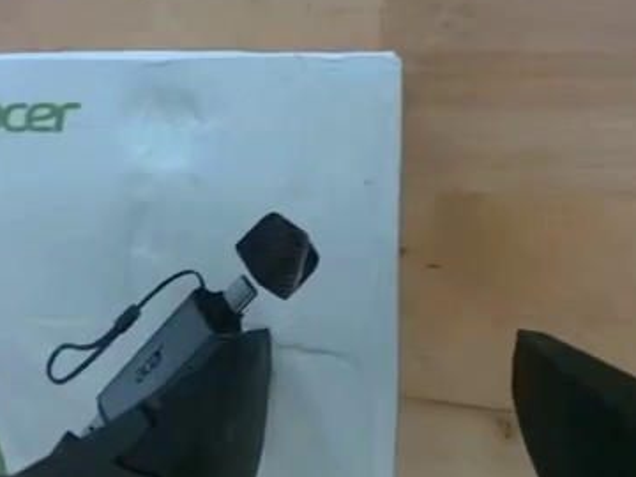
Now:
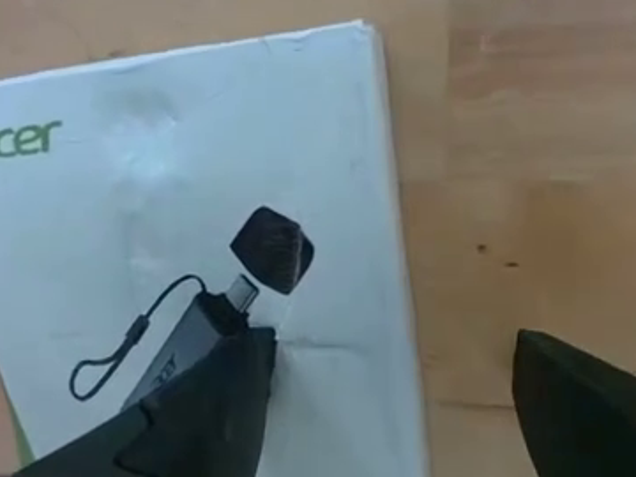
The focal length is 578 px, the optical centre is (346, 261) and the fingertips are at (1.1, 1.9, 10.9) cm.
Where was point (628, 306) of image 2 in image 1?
[537, 307]
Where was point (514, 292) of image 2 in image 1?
[437, 292]
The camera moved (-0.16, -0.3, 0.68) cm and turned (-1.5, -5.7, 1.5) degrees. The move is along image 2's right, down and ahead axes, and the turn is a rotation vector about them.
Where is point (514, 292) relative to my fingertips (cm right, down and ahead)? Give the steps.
Same point in image 1: (437, 292)
Lens distortion: small
Corrected for the turn = (437, 292) rotated by (1.5, 5.7, -1.5) degrees = (498, 274)
Disparity in y = 274 - 292 = -18 px
Pixels from centre = 274 - 261 = 13 px
Depth = (focal length * move down - pixels from centre * move ahead) / disparity = (578 * (-0.3) - 13 * 0.68) / (-18) = (-173.4 - 8.84) / (-18) = -182.24 / (-18) = 10.1 cm
Right of the camera = (x - centre x) * depth / focal length = (514 - 346) * 10.1 / 578 = 2.9 cm
Down from the camera = (y - centre y) * depth / focal length = (292 - 261) * 10.1 / 578 = 0.5 cm
Offset = (right, down, depth) - fingertips = (2.9, 0.5, 10.1) - (1.1, 1.9, 10.9) = (1.8, -1.4, -0.8) cm
Would the fingertips close on that exact spot? maybe
